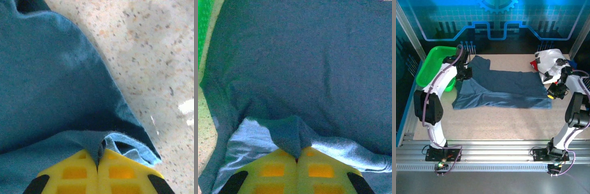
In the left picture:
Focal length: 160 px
is the hem at (138, 147) closer than 5.9 cm to the camera
No.
I want to know how far the spot at (137, 24) is from the hem at (138, 147). (in cm)
The straight-line distance between the spot at (137, 24) and the hem at (138, 147) is 9.9 cm.
Of the two, the spot at (24, 105) and the spot at (137, 24), which is closest to the camera?
Between the spot at (24, 105) and the spot at (137, 24), the one closer to the camera is the spot at (137, 24).
Please compare the spot at (69, 183) and the spot at (97, 73) and say which is nearer to the camera.
Looking at the spot at (69, 183) and the spot at (97, 73), what sits nearer the lens is the spot at (69, 183).
Guess how far the spot at (189, 125) is from the lens. (in cm)
Along the camera's viewing axis, the spot at (189, 125) is 13.8 cm out.
Based on this photo, what's the distance between the spot at (24, 105) and the spot at (178, 110)? (in cm)
Between the spot at (24, 105) and the spot at (178, 110), the distance is 14.5 cm.
